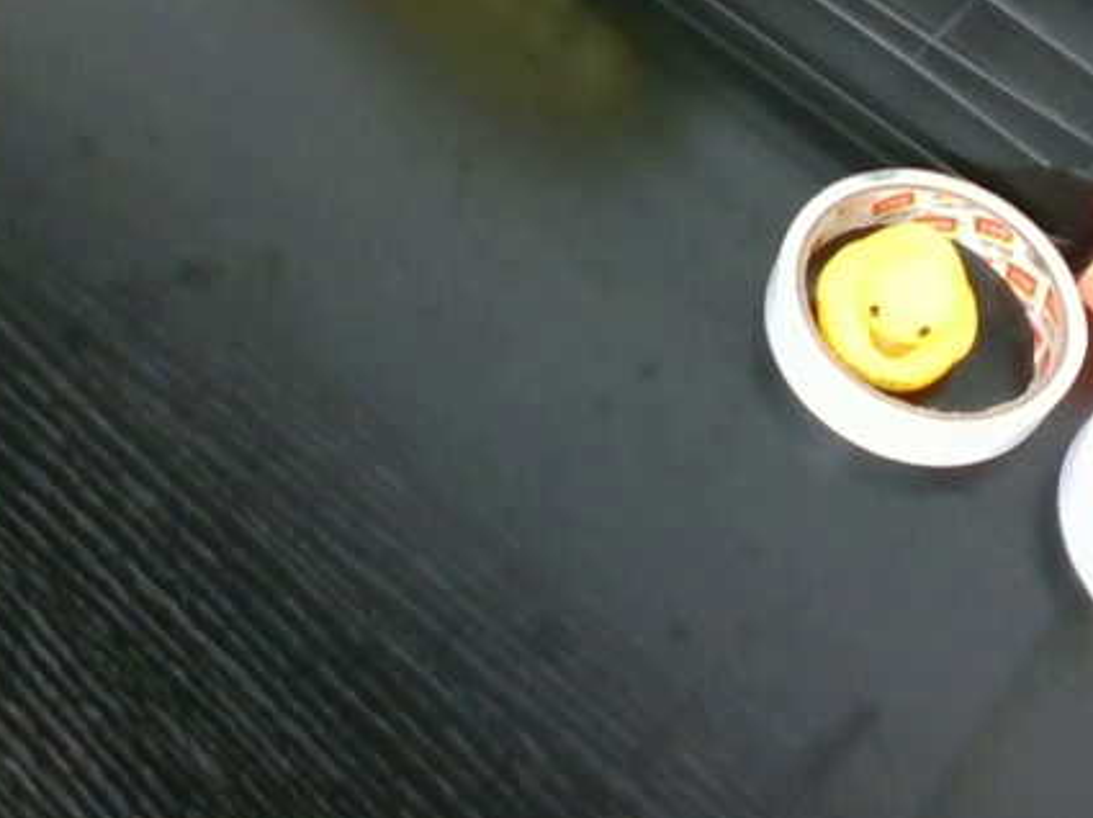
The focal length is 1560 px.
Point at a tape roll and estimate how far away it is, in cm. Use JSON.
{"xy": [878, 420], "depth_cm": 43.7}
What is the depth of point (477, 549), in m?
0.405
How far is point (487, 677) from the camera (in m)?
0.387
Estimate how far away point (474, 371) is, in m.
0.433
